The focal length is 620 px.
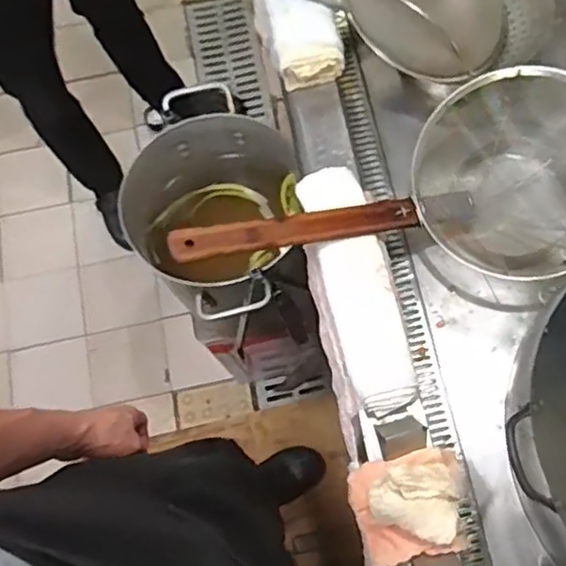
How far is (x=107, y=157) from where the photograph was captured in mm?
1618

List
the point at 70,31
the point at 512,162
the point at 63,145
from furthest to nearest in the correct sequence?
1. the point at 70,31
2. the point at 63,145
3. the point at 512,162

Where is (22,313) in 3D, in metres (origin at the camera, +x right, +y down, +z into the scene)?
(-0.660, 0.095, 1.758)

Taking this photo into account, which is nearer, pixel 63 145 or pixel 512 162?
pixel 512 162

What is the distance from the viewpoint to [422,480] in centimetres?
63.6

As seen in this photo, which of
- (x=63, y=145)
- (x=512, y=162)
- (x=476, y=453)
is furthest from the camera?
(x=63, y=145)

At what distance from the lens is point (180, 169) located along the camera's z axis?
1199 mm

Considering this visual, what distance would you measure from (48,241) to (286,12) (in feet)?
3.736

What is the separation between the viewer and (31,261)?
5.998ft

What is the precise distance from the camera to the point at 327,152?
903mm

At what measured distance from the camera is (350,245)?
0.799 m

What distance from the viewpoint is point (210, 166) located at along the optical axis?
3.962 feet

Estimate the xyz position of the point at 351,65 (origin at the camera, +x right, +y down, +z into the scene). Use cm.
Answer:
(11.4, -32.8, 101.0)

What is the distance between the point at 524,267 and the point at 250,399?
89.5 centimetres

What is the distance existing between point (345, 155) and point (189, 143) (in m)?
0.359

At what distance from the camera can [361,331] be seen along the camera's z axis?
76.6 cm

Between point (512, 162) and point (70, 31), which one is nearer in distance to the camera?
point (512, 162)

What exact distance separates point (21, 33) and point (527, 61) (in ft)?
3.347

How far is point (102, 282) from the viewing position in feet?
5.787

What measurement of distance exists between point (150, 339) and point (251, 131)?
2.344 feet

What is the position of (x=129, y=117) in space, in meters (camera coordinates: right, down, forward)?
(-0.409, -0.447, 1.921)

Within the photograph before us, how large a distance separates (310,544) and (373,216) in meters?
0.880
